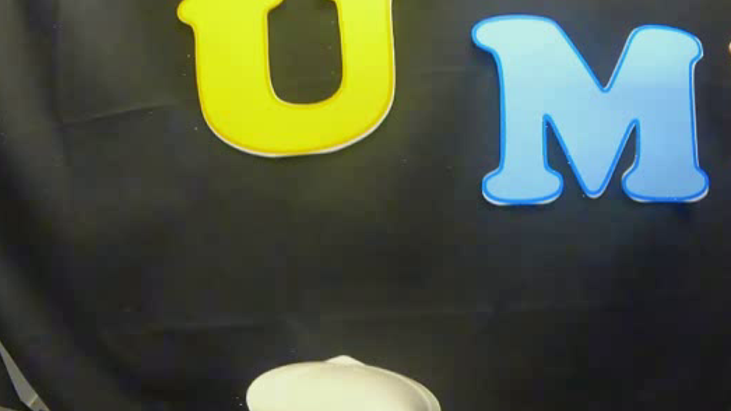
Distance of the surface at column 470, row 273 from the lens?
65.2 cm
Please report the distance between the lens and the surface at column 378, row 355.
68.2 cm
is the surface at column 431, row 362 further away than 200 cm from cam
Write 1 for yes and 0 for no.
0
